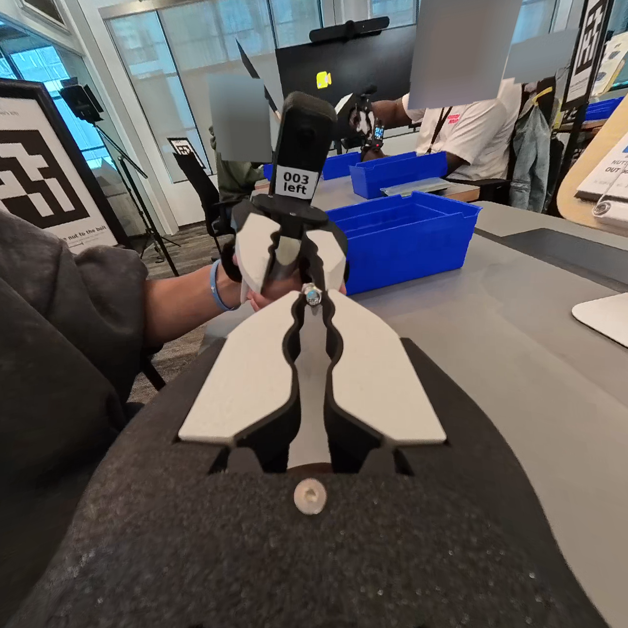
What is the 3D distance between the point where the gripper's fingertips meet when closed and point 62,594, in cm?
12.2

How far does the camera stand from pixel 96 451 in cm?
29.1

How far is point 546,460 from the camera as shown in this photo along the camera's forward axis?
0.203 metres

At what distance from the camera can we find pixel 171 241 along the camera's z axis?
405.3 cm

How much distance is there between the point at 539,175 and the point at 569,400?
50.23 inches

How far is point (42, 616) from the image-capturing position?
0.128 ft

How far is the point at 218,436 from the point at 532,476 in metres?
0.246

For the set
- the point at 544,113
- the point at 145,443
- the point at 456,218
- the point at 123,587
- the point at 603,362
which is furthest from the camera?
the point at 544,113

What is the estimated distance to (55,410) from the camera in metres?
0.261

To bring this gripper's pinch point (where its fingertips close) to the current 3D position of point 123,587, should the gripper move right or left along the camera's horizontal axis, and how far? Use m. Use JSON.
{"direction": "left", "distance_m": 0.028}

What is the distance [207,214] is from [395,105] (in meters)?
1.679

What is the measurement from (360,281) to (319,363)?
175 mm

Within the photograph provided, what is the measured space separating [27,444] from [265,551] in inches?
12.74

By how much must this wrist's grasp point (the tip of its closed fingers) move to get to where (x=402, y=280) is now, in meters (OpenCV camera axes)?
(0.154, -0.049, 0.315)

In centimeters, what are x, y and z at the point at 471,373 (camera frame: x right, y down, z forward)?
(16.8, 6.3, 28.2)

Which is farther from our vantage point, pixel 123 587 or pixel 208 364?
pixel 208 364

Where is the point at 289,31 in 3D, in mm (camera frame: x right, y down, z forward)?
(-356, -4071, 3794)

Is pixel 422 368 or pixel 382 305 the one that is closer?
pixel 422 368

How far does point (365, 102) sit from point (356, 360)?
1.338m

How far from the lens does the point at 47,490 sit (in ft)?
0.793

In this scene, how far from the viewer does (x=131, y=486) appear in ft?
0.176

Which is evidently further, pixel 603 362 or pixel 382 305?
pixel 382 305

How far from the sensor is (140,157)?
406.0cm

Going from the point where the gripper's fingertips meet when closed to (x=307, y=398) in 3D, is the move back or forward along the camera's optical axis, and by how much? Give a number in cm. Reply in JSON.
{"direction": "forward", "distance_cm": 14.7}

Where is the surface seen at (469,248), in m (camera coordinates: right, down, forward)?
(0.313, -0.132, 0.532)

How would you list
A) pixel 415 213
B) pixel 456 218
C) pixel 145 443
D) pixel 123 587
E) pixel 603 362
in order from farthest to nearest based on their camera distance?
pixel 415 213
pixel 456 218
pixel 603 362
pixel 145 443
pixel 123 587

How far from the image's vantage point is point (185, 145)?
8.245ft
